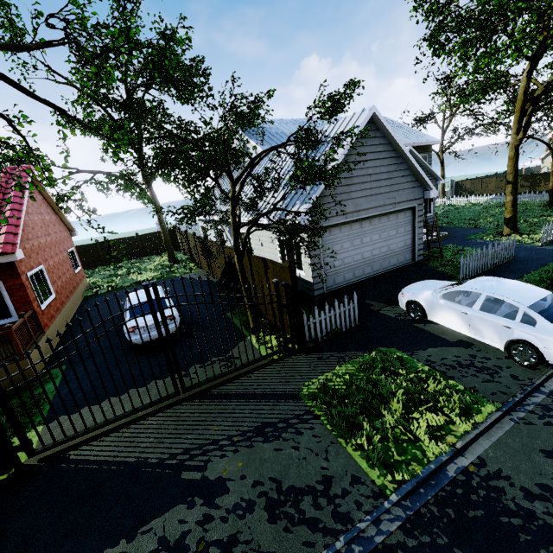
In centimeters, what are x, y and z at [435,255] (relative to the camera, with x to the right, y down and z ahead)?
(822, -109, 1425)

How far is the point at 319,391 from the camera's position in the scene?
6328 mm

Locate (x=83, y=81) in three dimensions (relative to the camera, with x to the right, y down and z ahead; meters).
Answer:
(-5.01, -5.06, 7.18)

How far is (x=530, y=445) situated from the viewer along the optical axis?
4.59 metres

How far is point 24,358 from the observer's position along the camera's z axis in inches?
317

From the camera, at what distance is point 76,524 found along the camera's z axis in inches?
169

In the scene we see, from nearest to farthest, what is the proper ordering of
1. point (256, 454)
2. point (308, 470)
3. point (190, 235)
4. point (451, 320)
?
point (308, 470) < point (256, 454) < point (451, 320) < point (190, 235)

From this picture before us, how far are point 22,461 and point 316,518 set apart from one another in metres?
5.96

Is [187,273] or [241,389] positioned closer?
[241,389]

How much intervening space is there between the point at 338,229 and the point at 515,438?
738 centimetres

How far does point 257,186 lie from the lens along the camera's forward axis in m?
9.52

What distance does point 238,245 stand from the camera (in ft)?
28.6

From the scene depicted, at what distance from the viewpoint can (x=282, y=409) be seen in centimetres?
597

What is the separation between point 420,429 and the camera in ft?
16.8

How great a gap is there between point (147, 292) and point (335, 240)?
686 centimetres

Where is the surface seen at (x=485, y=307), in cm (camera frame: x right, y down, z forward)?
(520, 76, 689)

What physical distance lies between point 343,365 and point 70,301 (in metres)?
13.6

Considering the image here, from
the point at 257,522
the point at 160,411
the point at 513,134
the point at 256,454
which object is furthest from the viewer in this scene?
the point at 513,134

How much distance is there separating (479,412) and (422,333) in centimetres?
285

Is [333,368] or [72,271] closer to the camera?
[333,368]

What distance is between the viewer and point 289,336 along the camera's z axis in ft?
27.9

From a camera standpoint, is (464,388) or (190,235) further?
(190,235)

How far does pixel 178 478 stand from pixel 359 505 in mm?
3025
